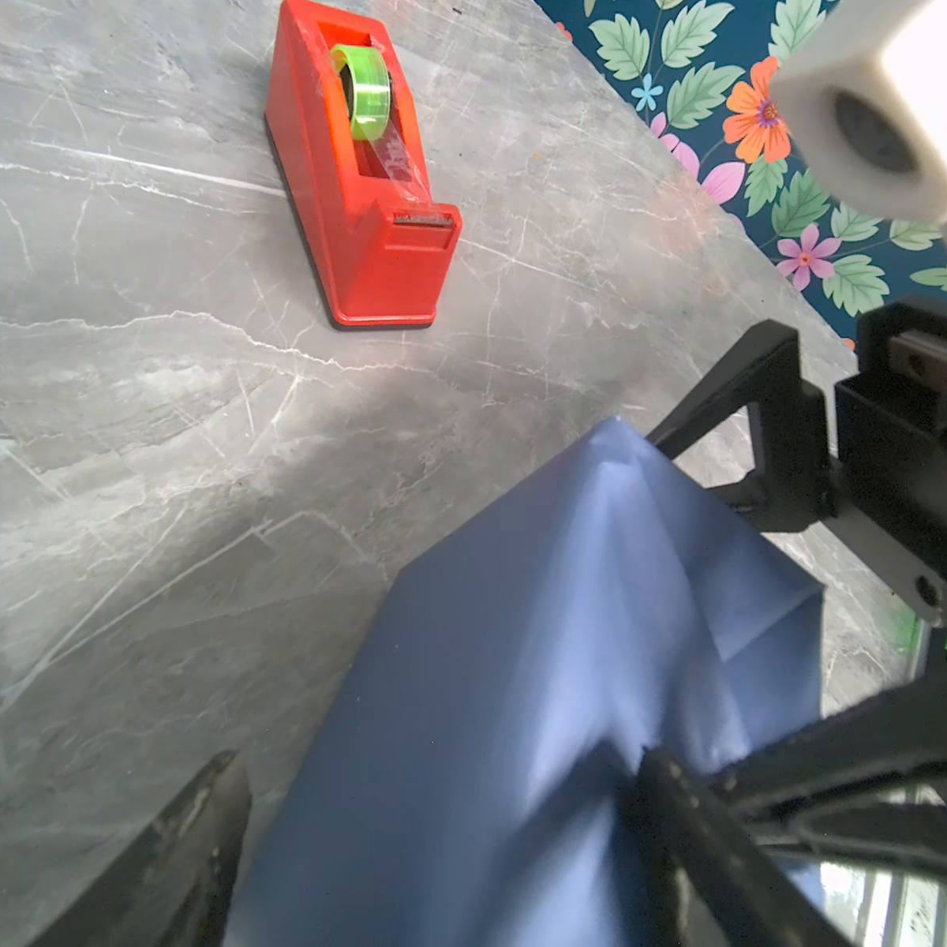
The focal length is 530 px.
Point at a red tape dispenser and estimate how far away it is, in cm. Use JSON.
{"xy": [341, 116], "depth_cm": 25.8}
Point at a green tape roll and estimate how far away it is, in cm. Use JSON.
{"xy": [357, 61], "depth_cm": 25.9}
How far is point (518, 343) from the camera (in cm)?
33.8
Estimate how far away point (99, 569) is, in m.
0.194
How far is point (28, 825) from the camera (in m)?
0.159
